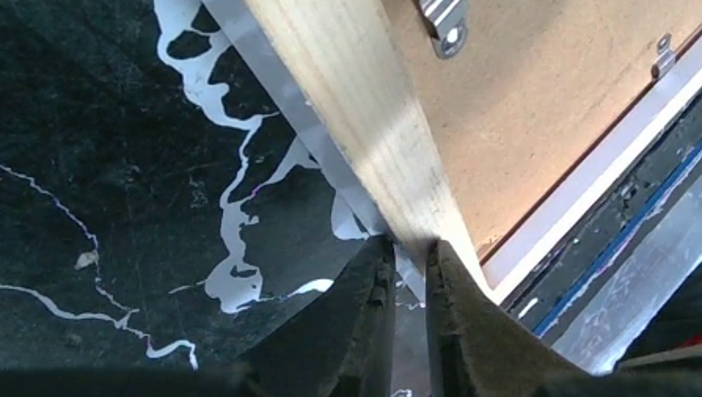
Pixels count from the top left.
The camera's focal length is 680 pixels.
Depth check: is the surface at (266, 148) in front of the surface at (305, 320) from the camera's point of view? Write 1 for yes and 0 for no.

0

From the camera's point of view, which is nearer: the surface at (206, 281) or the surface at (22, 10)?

surface at (22, 10)

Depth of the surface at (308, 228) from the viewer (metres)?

0.15

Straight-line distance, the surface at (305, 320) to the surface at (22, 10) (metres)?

0.05

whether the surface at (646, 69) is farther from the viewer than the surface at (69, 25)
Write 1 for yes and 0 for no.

1

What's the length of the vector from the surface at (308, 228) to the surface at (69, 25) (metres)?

0.07

